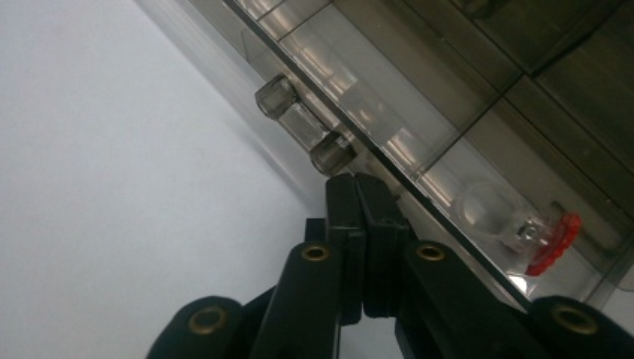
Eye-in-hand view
Query: How far from the camera would you say the drawer knob at pixel x=304, y=135 is?
A) 10cm
B) 2cm
C) 4cm
D) 6cm
Result: A)
Query: does the point at x=79, y=108 sit further than 20cm away from the lens
A) Yes
B) No
Result: B)
Query: Estimate the camera's range to the point at x=211, y=117.
A) 6cm
B) 16cm
C) 12cm
D) 8cm
Result: C)
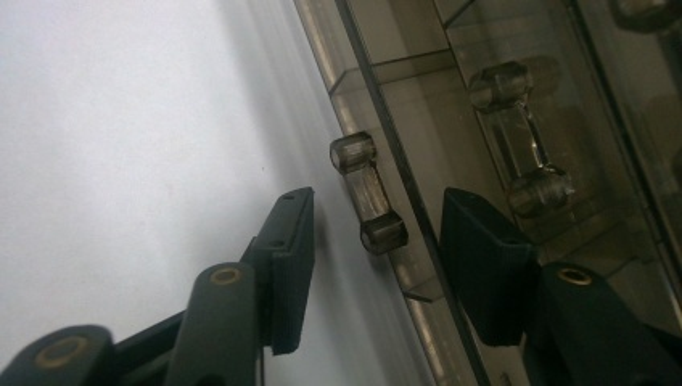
Query: How far from the camera would you say the drawer handle at pixel x=369, y=193 is?
A) 10cm
B) 101cm
C) 46cm
D) 21cm
Result: A)
Query: does the point at x=121, y=126 sit further than 5cm away from the lens
A) No
B) Yes
Result: B)
Query: Estimate the camera's range to the point at x=147, y=251.
A) 10cm
B) 3cm
C) 6cm
Result: A)
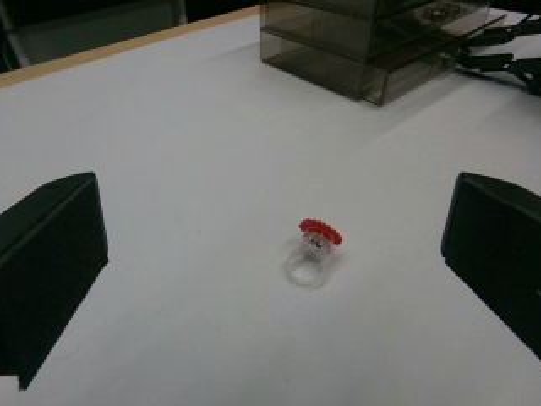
Query: How far from the camera would you say the drawer box at pixel x=364, y=41 is?
A) 138cm
B) 31cm
C) 84cm
D) 51cm
Result: B)
Query: does the point at x=41, y=224 sit further than 9.4cm away from the lens
A) No
B) Yes
Result: A)
Query: Estimate the camera's range to the point at x=109, y=156.
A) 27cm
B) 16cm
C) 6cm
D) 10cm
Result: A)
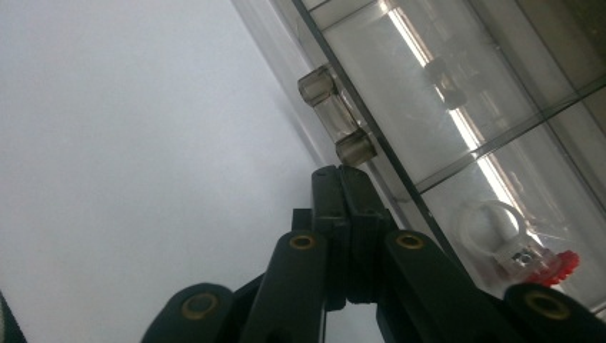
Query: How far from the camera would you say the small red-and-white trinket at pixel x=525, y=260 is?
A) 6cm
B) 18cm
C) 11cm
D) 30cm
Result: C)
Query: does the point at x=196, y=203 sit further than 6cm away from the lens
A) Yes
B) No
Result: A)
Query: Estimate the camera's range to the point at x=359, y=256.
A) 3cm
B) 31cm
C) 7cm
D) 15cm
Result: C)
